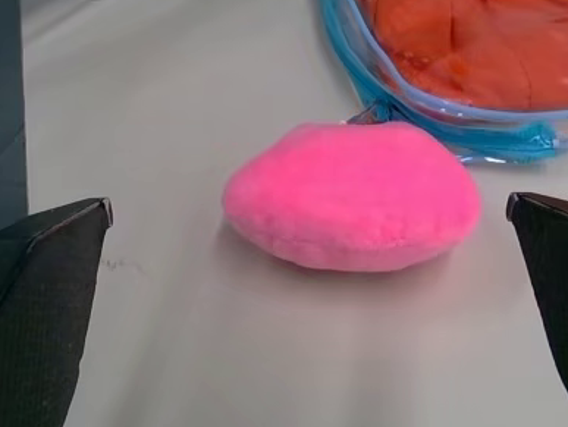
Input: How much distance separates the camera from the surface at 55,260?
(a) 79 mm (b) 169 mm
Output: (a)
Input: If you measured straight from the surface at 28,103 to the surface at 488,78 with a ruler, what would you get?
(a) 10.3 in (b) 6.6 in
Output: (a)
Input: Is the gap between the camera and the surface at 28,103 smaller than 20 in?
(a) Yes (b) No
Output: (a)
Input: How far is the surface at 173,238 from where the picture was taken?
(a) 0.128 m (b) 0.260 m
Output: (b)
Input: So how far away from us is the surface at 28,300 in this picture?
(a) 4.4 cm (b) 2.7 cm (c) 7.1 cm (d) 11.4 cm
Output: (c)
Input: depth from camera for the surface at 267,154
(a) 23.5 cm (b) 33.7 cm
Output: (a)
